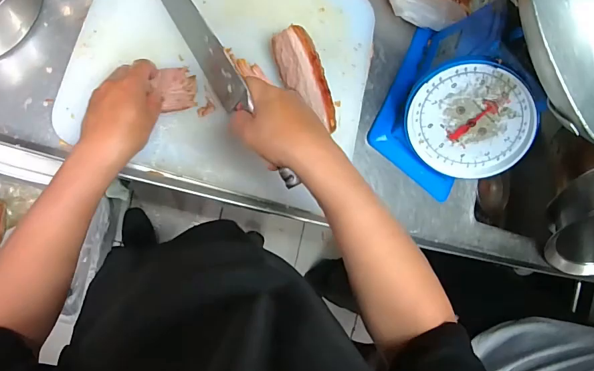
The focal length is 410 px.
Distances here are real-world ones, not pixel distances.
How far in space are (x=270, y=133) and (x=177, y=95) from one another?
16.1 centimetres

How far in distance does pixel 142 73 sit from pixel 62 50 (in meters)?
0.175

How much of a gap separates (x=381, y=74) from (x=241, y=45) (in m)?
0.241

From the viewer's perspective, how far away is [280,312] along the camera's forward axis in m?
0.314

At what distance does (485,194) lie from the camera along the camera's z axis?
1.157 m

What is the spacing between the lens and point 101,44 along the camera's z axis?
0.442 meters

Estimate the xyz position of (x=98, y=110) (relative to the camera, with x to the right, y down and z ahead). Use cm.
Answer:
(-19.3, -7.4, 36.5)

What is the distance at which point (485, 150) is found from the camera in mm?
584

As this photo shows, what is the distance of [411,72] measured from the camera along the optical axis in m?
0.629

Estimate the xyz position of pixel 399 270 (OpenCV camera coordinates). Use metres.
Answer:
(0.097, 0.078, 0.371)

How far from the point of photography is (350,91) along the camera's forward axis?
57.4cm

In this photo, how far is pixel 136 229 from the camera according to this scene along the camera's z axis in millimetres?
1332

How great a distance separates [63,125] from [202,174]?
18.0cm

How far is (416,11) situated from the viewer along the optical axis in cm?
60.7

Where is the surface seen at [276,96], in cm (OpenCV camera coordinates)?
(-1.9, -8.8, 39.9)

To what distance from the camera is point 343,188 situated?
37.8 cm
